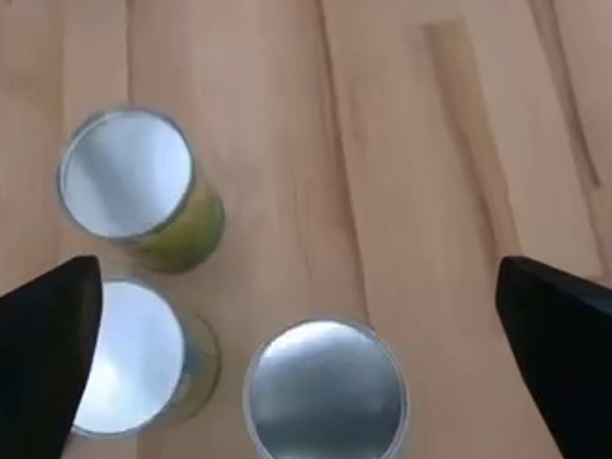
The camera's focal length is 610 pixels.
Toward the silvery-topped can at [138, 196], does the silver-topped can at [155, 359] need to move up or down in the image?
up
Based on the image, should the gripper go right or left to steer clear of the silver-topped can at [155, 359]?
right
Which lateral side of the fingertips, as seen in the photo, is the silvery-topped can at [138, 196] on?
left
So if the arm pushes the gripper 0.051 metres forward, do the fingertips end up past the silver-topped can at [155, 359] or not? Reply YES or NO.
NO
